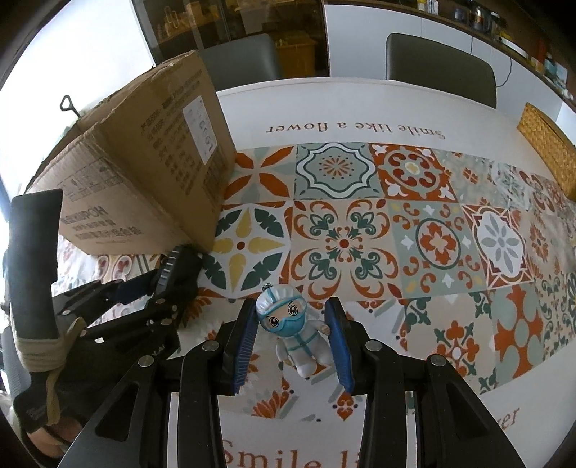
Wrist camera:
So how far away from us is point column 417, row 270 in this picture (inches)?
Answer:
Around 6 inches.
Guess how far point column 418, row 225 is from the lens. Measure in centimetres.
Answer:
About 18 centimetres.
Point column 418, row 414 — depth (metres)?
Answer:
Depth: 0.05 metres.
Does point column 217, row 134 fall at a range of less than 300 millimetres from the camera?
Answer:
yes
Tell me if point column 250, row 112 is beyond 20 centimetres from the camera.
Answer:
yes
